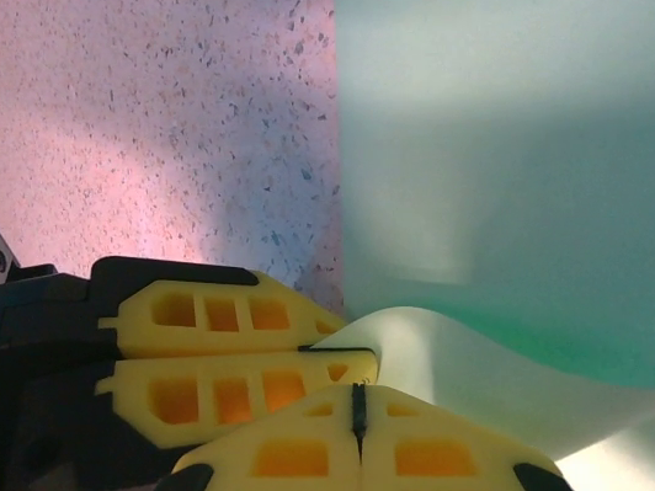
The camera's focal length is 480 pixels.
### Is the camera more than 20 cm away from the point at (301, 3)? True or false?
False.

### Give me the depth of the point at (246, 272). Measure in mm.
Around 131 mm.

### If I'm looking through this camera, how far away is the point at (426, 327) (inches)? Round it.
Around 5 in.

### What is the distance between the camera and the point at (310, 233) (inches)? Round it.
Around 6 in.

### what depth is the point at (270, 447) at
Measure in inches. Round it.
Around 3 in.

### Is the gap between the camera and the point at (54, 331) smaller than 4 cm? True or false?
False.

